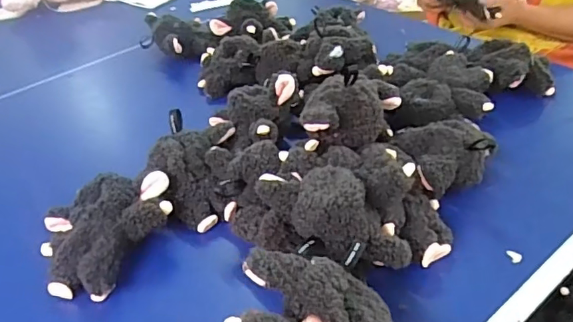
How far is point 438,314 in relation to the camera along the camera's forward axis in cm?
41.9

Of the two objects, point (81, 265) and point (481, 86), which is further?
point (481, 86)

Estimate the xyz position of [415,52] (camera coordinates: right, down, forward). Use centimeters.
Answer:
(17.3, -14.5, 67.6)

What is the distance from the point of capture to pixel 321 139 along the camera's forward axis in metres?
0.499

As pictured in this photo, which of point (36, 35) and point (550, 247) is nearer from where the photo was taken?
point (550, 247)

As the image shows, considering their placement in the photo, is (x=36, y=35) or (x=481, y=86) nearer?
(x=481, y=86)

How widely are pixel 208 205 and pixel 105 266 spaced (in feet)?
0.381

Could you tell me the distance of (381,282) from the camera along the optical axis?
1.444ft

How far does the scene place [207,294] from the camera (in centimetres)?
46.3

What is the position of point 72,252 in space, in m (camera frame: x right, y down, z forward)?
(-0.198, 0.085, 0.466)

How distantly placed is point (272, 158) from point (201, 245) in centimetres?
11.7

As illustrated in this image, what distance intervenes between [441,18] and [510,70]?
0.562 metres

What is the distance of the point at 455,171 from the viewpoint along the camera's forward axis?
0.485 m

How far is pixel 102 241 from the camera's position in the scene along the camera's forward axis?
1.519 feet

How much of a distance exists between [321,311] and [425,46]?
472mm

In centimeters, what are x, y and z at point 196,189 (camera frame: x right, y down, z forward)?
(-9.4, 3.0, 52.3)

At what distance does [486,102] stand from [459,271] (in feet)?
0.729

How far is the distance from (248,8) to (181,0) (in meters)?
0.261

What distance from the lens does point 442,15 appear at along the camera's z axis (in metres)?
1.145

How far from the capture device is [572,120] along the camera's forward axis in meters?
0.630

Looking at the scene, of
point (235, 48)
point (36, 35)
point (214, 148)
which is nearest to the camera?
point (214, 148)

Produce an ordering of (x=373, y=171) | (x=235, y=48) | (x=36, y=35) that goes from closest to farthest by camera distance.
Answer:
(x=373, y=171), (x=235, y=48), (x=36, y=35)

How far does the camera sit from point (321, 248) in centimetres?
40.7
